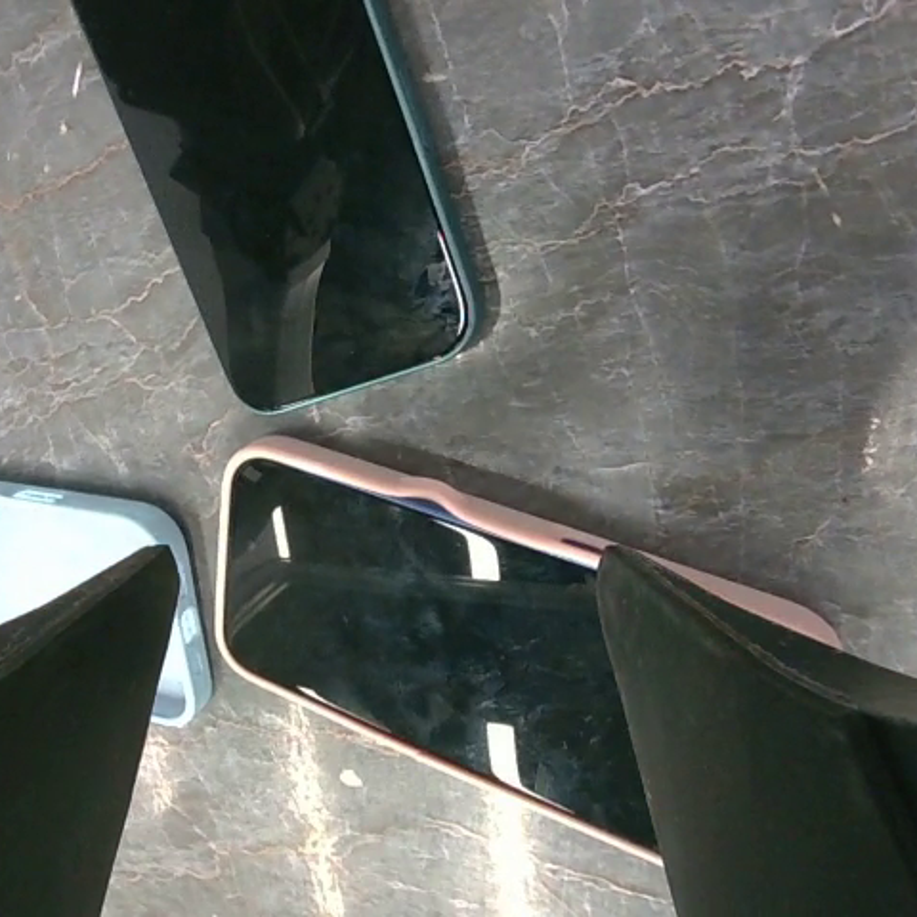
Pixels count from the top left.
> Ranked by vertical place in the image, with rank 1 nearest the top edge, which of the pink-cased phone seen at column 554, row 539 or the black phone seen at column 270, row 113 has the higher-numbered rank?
The pink-cased phone
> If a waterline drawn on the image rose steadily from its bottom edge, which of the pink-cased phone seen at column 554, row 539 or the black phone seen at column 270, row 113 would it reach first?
The pink-cased phone
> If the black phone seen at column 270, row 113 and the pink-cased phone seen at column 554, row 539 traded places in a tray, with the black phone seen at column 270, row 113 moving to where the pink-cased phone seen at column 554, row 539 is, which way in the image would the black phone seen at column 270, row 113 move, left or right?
Right
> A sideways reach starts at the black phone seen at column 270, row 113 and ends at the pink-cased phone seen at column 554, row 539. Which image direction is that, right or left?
Right
